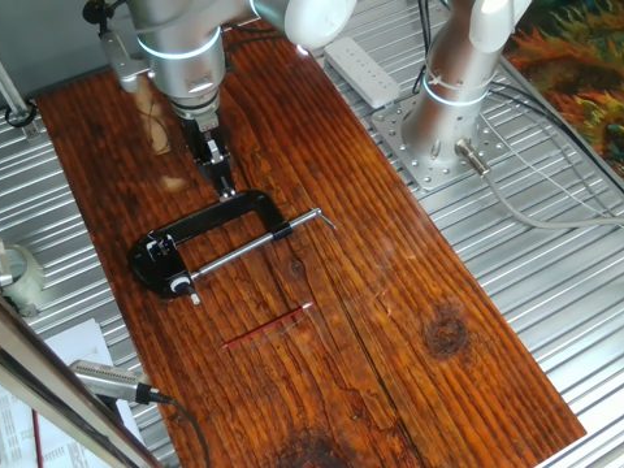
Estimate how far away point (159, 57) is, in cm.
72.5
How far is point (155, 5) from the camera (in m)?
0.645
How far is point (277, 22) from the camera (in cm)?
66.9
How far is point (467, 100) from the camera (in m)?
1.103
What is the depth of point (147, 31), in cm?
68.3
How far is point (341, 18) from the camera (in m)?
0.682
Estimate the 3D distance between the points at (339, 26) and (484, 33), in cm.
36.6
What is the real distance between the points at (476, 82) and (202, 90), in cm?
53.1
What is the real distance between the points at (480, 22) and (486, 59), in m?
0.102
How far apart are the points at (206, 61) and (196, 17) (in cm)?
6.8
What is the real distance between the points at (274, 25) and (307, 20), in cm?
5.0
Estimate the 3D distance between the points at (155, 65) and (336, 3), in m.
0.236
